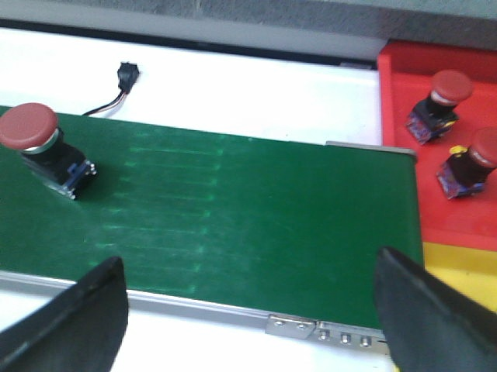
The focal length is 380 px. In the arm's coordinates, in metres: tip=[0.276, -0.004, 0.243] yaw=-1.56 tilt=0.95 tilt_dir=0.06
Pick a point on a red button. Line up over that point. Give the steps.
Red button: at (28, 124)
Going straight down, the gripper lands at: (269, 361)
Gap right in the image ≈ -0.148 m
Gap up in the image ≈ 0.133 m
Image right, in the arm's axes = (cos(yaw), sin(yaw)) = (cos(-1.56), sin(-1.56)) = (0.011, -1.000)
Image up, in the arm's axes = (-sin(yaw), cos(yaw)) = (1.000, 0.011)
Move = gap right × image right + gap up × image up = -0.148 × (0.011, -1.000) + 0.133 × (1.000, 0.011) = (0.131, 0.149) m
New position = tip + move = (0.276, -0.004) + (0.131, 0.149) = (0.407, 0.145) m
Length of the move = √(0.131² + 0.149²) = 0.198 m
Lined up before moving (within 0.02 m)? 0.198 ≥ 0.02, so no
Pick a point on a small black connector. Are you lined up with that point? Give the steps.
Small black connector: at (128, 73)
Going straight down, the gripper lands at: (269, 361)
Gap right in the image ≈ -0.155 m
Gap up in the image ≈ 0.324 m
Image right, in the arm's axes = (cos(yaw), sin(yaw)) = (cos(-1.56), sin(-1.56)) = (0.011, -1.000)
Image up, in the arm's axes = (-sin(yaw), cos(yaw)) = (1.000, 0.011)
Move = gap right × image right + gap up × image up = -0.155 × (0.011, -1.000) + 0.324 × (1.000, 0.011) = (0.322, 0.159) m
New position = tip + move = (0.276, -0.004) + (0.322, 0.159) = (0.598, 0.155) m
Length of the move = √(0.322² + 0.159²) = 0.359 m
Lined up (within 0.02 m)? 0.359 ≥ 0.02, so no
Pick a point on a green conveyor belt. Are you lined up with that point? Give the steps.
Green conveyor belt: at (275, 226)
Going straight down, the gripper lands at: (269, 361)
Gap right in the image ≈ 0.009 m
Gap up in the image ≈ 0.095 m
Image right, in the arm's axes = (cos(yaw), sin(yaw)) = (cos(-1.56), sin(-1.56)) = (0.011, -1.000)
Image up, in the arm's axes = (-sin(yaw), cos(yaw)) = (1.000, 0.011)
Move = gap right × image right + gap up × image up = 0.009 × (0.011, -1.000) + 0.095 × (1.000, 0.011) = (0.095, -0.008) m
New position = tip + move = (0.276, -0.004) + (0.095, -0.008) = (0.371, -0.012) m
Length of the move = √(0.095² + (-0.008)²) = 0.095 m
Lined up (within 0.02 m)? 0.095 ≥ 0.02, so no
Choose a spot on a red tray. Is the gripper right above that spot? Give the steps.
Red tray: at (463, 222)
Going straight down, the gripper lands at: (269, 361)
Gap right in the image ≈ 0.190 m
Gap up in the image ≈ 0.126 m
Image right, in the arm's axes = (cos(yaw), sin(yaw)) = (cos(-1.56), sin(-1.56)) = (0.011, -1.000)
Image up, in the arm's axes = (-sin(yaw), cos(yaw)) = (1.000, 0.011)
Move = gap right × image right + gap up × image up = 0.190 × (0.011, -1.000) + 0.126 × (1.000, 0.011) = (0.128, -0.189) m
New position = tip + move = (0.276, -0.004) + (0.128, -0.189) = (0.404, -0.193) m
Length of the move = √(0.128² + (-0.189)²) = 0.228 m
Lined up (within 0.02 m)? 0.228 ≥ 0.02, so no
